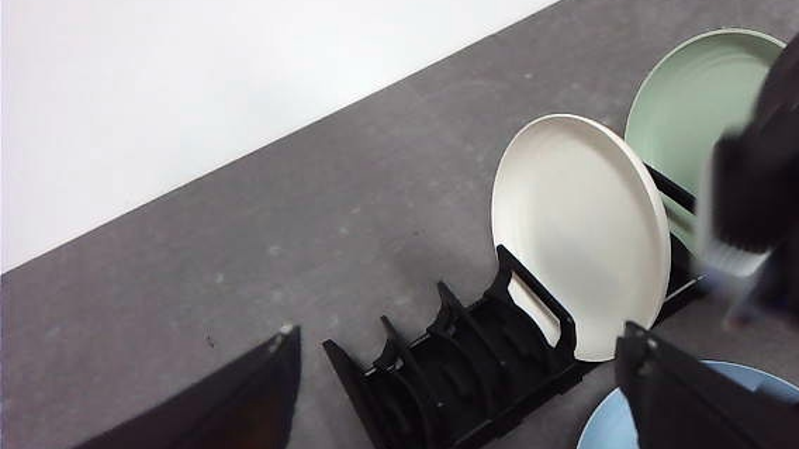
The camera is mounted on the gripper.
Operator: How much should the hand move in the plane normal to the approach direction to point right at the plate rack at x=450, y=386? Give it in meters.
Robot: Shift 0.009m to the left and 0.257m down.
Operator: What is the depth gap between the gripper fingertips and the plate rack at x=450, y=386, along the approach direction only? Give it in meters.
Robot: I'd say 0.348m.
